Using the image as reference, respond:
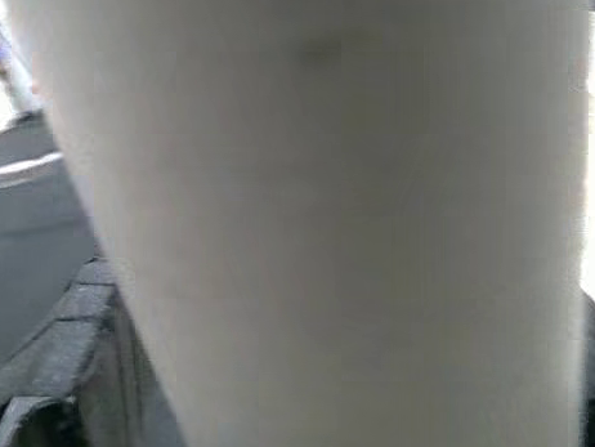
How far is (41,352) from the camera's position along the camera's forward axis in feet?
0.211

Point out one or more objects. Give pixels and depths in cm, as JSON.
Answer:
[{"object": "leg", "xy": [338, 182], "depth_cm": 4.5}]

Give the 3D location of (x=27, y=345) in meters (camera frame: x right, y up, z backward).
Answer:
(-0.035, -0.016, -0.066)

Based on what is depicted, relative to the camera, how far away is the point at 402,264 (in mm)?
49

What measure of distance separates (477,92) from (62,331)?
57mm

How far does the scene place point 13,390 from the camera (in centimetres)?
6.0

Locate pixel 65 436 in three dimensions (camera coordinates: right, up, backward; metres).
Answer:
(-0.027, -0.025, -0.060)

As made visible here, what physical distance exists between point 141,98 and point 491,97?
3.0cm

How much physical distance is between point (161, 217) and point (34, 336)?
0.106 ft

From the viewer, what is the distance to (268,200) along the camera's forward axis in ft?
0.150

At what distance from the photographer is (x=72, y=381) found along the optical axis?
0.060 metres

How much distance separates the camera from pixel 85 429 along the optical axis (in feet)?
0.200

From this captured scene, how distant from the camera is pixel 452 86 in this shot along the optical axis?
0.142 ft

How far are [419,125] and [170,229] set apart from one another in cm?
2.5

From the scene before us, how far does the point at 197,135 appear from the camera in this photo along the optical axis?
4.4 cm
